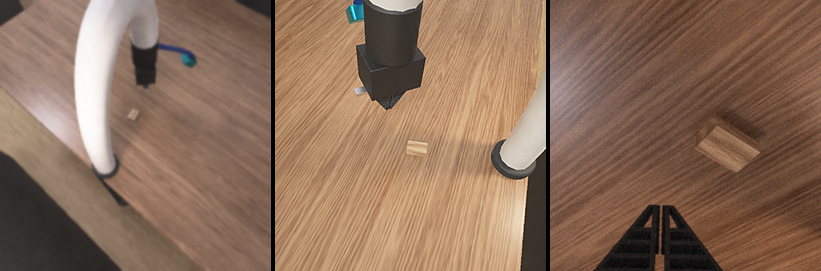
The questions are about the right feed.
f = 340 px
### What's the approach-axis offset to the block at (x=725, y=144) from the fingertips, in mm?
94 mm ahead.

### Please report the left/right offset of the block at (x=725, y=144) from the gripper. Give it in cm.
About 4.4 cm to the right, I think.

